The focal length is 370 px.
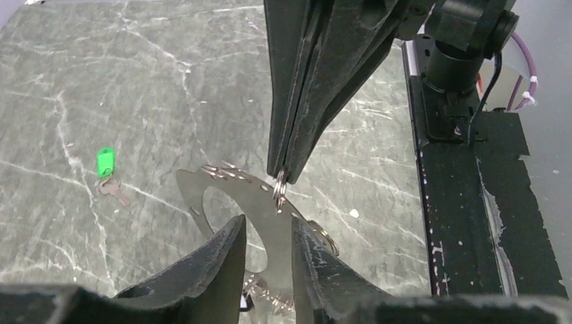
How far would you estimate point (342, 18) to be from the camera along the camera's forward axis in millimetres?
113

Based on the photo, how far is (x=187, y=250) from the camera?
39.0cm

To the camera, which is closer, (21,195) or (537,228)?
(537,228)

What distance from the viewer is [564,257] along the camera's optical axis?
35.1 cm

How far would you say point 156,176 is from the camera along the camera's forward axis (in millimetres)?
450

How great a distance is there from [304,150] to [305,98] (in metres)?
0.024

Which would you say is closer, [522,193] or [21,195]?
[522,193]

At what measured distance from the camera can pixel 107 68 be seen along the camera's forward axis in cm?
58.0

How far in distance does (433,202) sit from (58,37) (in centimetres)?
65.9

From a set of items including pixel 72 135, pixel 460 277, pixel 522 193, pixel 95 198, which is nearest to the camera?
pixel 460 277

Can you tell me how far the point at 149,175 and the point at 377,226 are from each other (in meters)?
0.278

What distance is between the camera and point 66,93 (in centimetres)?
55.4

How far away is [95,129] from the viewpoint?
0.505 meters

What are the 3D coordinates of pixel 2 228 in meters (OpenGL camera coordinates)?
(-0.334, -0.079, -0.423)

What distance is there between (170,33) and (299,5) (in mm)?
566

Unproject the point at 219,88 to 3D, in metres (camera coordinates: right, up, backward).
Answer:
(-0.095, 0.105, -0.533)

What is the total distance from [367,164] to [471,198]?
0.387 feet

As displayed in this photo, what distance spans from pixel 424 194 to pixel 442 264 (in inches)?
3.21

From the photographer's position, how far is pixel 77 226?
0.418 metres

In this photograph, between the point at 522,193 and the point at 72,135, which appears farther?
the point at 72,135

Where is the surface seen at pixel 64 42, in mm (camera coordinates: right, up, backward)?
(-379, 205, -632)

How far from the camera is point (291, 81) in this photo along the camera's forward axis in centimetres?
13.3

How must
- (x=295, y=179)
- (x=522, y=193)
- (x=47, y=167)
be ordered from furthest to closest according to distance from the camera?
(x=47, y=167) > (x=522, y=193) > (x=295, y=179)
